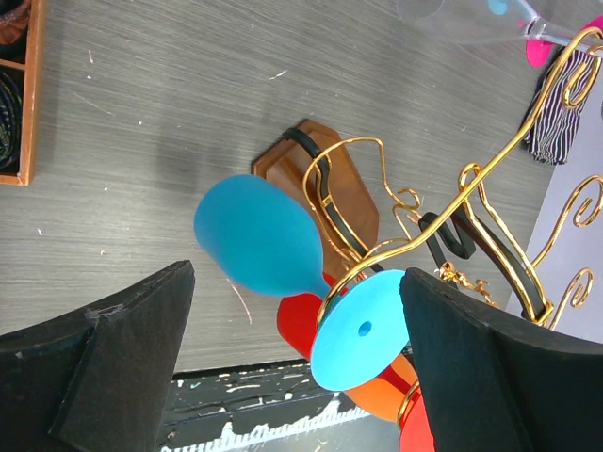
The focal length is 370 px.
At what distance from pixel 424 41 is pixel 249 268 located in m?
0.45

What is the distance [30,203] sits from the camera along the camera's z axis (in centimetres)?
33.2

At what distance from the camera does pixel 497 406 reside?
7.8 centimetres

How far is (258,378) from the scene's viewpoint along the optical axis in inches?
20.54

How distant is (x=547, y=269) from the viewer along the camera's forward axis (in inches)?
31.96

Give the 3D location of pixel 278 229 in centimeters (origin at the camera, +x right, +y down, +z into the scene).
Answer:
(-1.4, 0.1, 23.2)

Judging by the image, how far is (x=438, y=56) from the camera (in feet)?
1.73

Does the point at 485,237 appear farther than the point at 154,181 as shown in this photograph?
No

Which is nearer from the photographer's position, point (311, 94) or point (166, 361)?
point (166, 361)

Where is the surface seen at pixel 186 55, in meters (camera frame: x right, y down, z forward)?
(-0.115, -0.171, 0.363)

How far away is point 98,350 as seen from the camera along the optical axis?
79mm

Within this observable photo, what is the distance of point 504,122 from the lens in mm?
646

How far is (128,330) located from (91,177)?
31.1 cm

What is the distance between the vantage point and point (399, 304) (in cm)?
19.9

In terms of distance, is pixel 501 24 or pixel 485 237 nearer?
pixel 485 237

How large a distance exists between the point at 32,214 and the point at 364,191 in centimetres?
37.8

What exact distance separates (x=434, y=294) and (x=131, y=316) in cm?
8.7
